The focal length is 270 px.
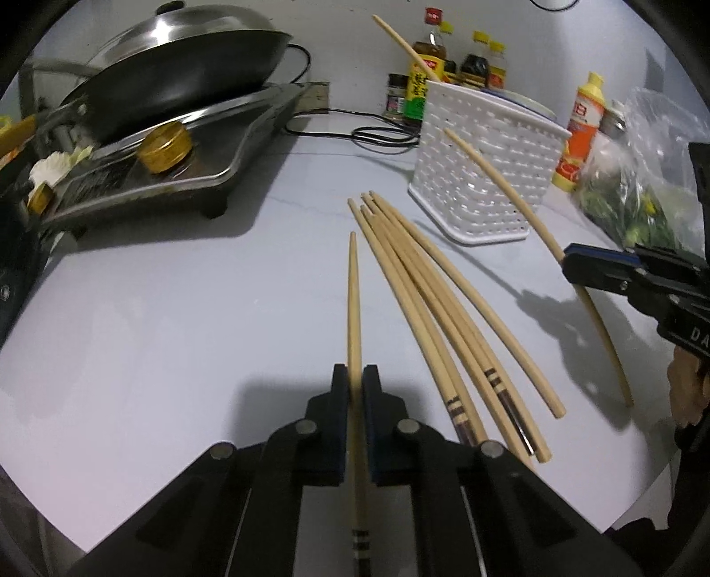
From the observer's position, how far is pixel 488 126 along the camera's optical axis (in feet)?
0.425

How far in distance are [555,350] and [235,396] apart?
19.8 centimetres

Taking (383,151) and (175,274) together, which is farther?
(383,151)

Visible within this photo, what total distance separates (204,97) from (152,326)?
8.92 inches

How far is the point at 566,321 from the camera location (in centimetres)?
16.1

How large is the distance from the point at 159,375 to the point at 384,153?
1.150 feet

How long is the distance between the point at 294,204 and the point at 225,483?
22.2 cm

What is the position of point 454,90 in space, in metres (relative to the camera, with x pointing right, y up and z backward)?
(0.073, 0.149, -0.138)

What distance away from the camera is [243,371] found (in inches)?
5.15

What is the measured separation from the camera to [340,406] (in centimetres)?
9.2

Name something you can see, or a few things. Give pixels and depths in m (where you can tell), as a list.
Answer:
- basket (479, 177): 0.157 m
- orange bottle (581, 132)
- black cord (357, 133)

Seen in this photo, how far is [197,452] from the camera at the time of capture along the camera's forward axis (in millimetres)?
101

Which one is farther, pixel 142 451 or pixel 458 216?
pixel 458 216

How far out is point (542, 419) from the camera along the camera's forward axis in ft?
0.381

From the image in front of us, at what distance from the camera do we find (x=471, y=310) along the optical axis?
0.162 metres

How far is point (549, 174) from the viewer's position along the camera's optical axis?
16.0cm

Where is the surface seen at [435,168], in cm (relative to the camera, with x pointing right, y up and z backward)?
(7.0, 11.1, -19.9)

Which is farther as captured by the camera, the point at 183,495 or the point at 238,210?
the point at 238,210
